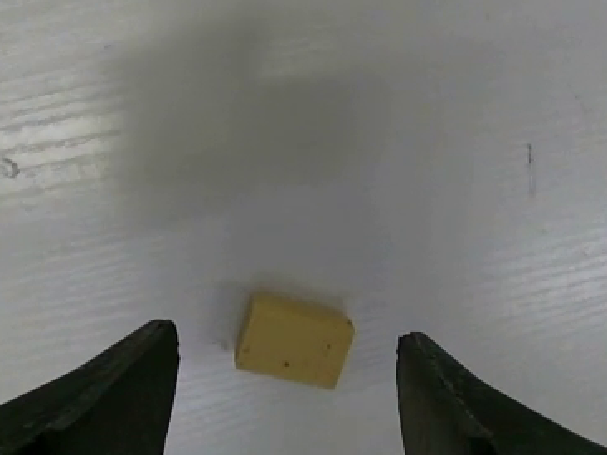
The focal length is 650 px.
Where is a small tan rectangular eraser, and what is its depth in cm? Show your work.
Location: (297, 341)
Endpoints: (242, 328), (347, 352)
Size in pixels = sqrt((347 - 242)**2 + (352 - 328)**2) = 108 px
Actual size ~ 3.4 cm
Distance = focal length * actual size / size in pixels = 650 * 3.4 / 108 = 20.5 cm
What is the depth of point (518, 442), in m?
0.081
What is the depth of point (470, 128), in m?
0.198
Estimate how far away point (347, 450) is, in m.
0.232
